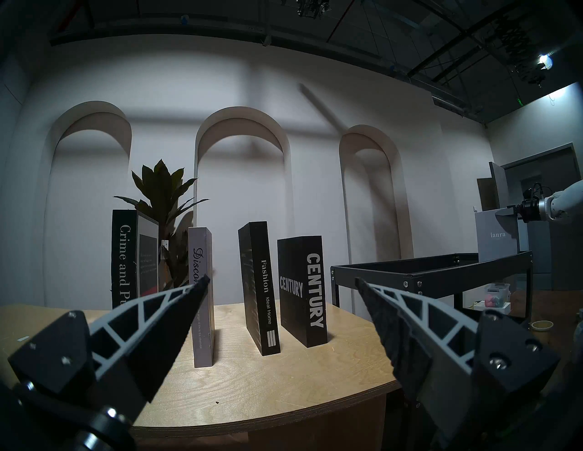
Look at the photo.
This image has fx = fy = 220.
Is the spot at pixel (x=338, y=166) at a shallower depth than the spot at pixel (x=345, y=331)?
No
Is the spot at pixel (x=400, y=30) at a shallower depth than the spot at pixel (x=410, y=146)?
No
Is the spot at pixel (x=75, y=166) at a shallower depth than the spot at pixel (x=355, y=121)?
Yes
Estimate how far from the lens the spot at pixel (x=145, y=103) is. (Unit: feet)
5.3
